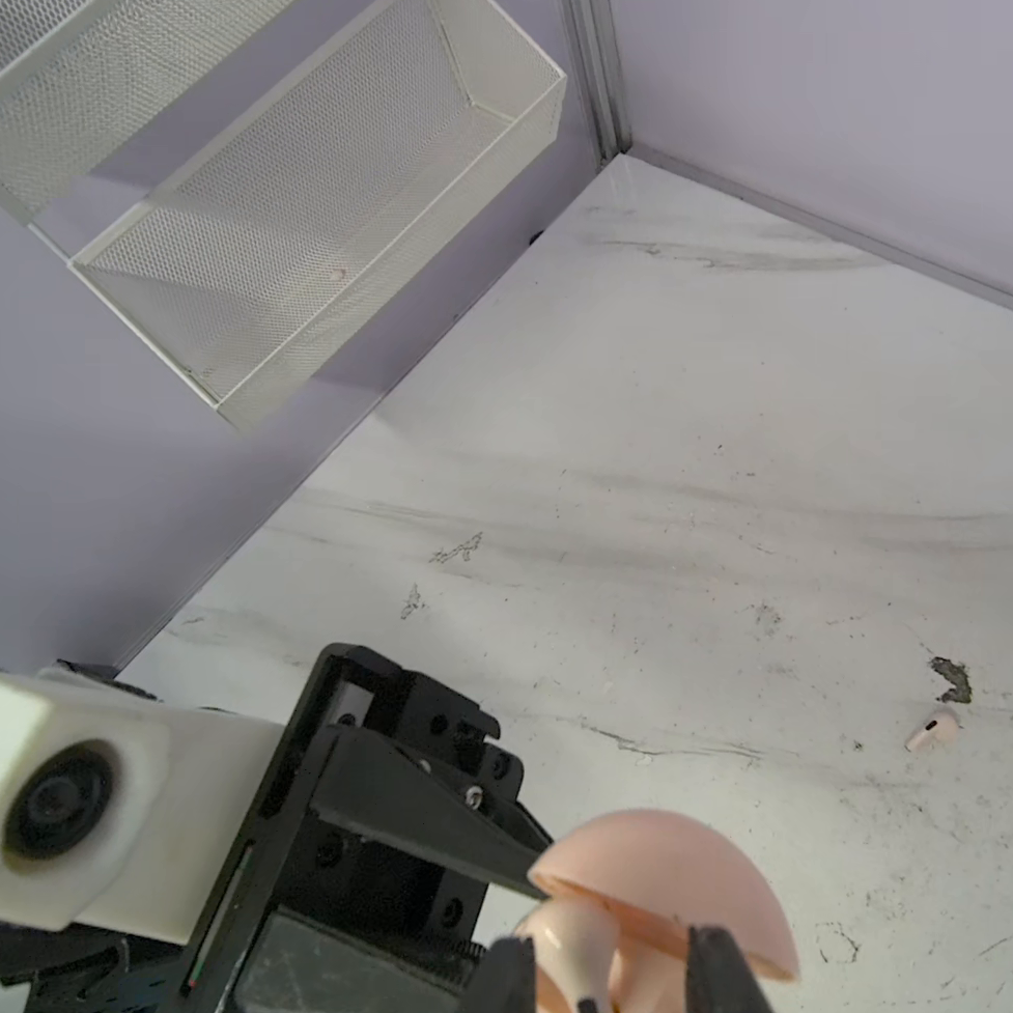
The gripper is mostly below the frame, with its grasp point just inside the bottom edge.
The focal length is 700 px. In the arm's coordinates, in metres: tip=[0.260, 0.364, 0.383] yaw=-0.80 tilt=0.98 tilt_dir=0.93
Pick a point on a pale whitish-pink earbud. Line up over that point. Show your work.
Pale whitish-pink earbud: at (570, 927)
Spot straight below the gripper: (641, 973)
Gap right in the picture ~ -0.011 m
Gap up in the picture ~ 0.006 m
Picture right, in the arm's axes = (cos(yaw), sin(yaw)) = (cos(-0.80), sin(-0.80)) = (0.697, -0.717)
Picture up, in the arm's axes = (-sin(yaw), cos(yaw)) = (0.717, 0.697)
Move = gap right * picture right + gap up * picture up = -0.011 * (0.697, -0.717) + 0.006 * (0.717, 0.697) = (-0.003, 0.012) m
Target = tip + move = (0.260, 0.364) + (-0.003, 0.012) = (0.257, 0.376) m
Distance to move = sqrt((-0.003)**2 + 0.012**2) = 0.012 m
Lined up before moving (within 0.02 m)? 0.012 < 0.02, so yes
